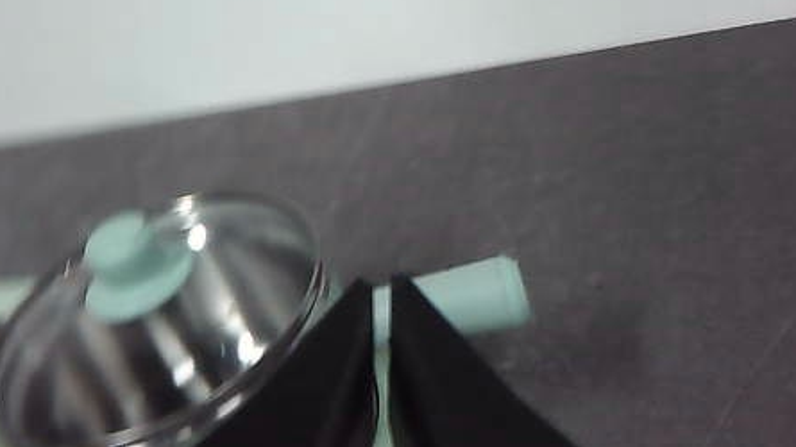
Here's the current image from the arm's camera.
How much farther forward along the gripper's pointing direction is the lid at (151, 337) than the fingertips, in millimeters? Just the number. 187
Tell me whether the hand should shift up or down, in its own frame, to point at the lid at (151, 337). down
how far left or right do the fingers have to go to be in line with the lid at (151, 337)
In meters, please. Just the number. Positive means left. 0.098
